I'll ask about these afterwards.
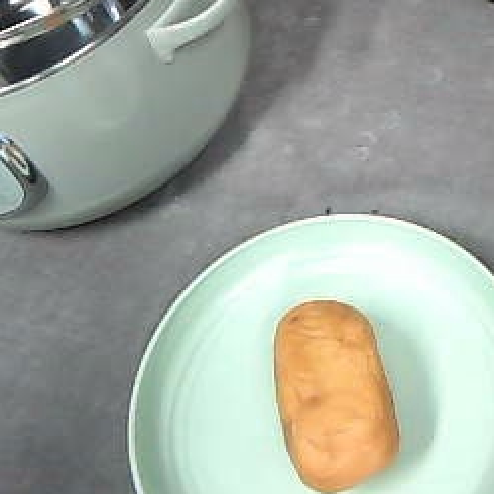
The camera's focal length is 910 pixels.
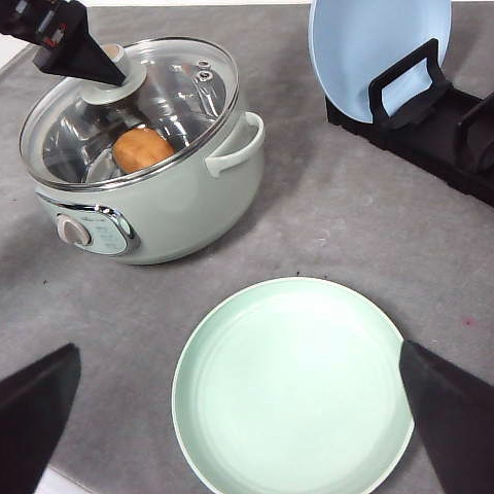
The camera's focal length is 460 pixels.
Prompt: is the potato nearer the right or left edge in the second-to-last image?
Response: right

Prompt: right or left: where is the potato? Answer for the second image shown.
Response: left

